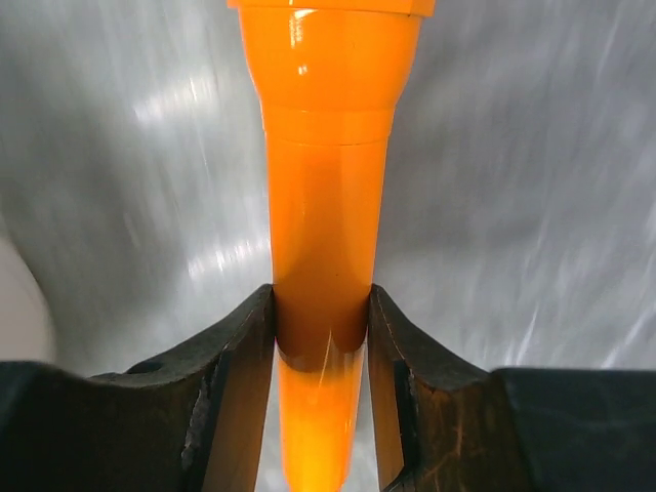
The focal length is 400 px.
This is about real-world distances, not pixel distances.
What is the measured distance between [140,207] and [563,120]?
170 millimetres

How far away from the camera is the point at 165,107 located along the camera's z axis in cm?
15.1

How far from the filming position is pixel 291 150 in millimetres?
102

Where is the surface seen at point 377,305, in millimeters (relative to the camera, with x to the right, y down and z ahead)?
(12, 19, 121)

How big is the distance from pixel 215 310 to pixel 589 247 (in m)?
0.167

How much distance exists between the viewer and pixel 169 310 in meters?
0.185

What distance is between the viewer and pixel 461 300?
18.1 cm

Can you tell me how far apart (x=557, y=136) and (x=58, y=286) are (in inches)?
8.67

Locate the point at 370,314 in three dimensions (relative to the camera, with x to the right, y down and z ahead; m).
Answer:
(0.011, 0.022, 0.126)

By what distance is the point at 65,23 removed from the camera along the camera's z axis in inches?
5.51

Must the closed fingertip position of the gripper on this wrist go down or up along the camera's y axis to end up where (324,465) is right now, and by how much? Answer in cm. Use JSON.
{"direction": "down", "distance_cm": 7.3}

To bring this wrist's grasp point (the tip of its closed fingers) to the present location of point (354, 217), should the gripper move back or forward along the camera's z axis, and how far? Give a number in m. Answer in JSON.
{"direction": "back", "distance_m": 0.038}

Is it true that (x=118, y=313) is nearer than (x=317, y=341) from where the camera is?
No

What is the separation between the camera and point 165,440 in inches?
2.22

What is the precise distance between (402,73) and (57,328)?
0.189m

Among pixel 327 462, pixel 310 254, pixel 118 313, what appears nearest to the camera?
pixel 310 254

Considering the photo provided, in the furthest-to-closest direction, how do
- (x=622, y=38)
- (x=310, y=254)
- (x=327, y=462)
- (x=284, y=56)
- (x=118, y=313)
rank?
1. (x=118, y=313)
2. (x=327, y=462)
3. (x=622, y=38)
4. (x=310, y=254)
5. (x=284, y=56)

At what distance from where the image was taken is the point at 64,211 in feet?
0.548

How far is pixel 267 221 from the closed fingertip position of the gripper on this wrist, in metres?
0.041

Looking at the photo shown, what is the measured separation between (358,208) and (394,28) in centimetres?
4.4

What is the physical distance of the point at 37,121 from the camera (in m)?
0.153

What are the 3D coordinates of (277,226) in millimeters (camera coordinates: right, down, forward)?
(-17, -5, 119)

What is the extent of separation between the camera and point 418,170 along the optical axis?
158mm

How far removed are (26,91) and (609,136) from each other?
22.1cm

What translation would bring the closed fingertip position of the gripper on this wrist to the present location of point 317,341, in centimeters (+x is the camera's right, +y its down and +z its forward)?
(-0.1, 1.3, -1.9)

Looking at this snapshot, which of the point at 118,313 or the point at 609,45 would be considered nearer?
the point at 609,45
